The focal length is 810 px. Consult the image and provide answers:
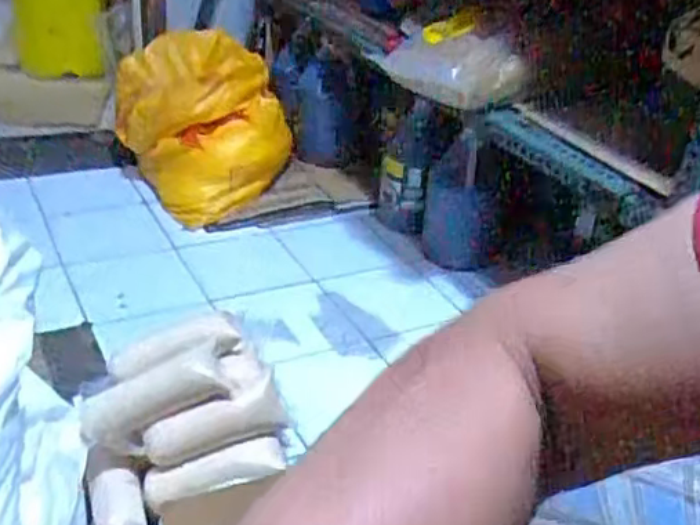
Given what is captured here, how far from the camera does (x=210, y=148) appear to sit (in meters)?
1.815

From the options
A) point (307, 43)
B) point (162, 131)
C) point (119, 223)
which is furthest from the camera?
point (162, 131)

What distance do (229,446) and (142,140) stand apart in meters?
1.159

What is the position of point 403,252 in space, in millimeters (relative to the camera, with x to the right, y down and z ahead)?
(107, -20, 1589)

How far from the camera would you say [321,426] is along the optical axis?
1.333 m

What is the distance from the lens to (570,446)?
11.28 inches

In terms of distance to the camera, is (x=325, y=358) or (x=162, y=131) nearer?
(x=325, y=358)

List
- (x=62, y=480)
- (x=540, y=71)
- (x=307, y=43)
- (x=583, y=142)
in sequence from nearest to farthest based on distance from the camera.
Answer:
(x=62, y=480)
(x=583, y=142)
(x=540, y=71)
(x=307, y=43)

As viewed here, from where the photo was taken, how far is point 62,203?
168.2 centimetres

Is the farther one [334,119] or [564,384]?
[334,119]

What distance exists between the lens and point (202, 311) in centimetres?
132.8

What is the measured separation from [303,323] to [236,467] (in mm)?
562

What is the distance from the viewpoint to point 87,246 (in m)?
1.541

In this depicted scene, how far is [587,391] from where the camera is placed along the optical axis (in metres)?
0.284

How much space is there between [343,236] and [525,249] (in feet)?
1.199

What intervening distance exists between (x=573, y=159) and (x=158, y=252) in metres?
0.817

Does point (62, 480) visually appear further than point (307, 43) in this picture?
No

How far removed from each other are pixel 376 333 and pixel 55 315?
519 mm

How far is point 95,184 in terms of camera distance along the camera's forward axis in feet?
5.681

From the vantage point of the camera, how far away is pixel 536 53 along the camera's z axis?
1205mm

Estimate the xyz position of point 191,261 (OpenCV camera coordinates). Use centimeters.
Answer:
(-30.9, -0.1, 158.2)

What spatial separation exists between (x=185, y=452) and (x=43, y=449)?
138 millimetres

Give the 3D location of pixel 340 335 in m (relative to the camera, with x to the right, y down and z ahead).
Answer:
(-0.016, 0.121, 1.351)
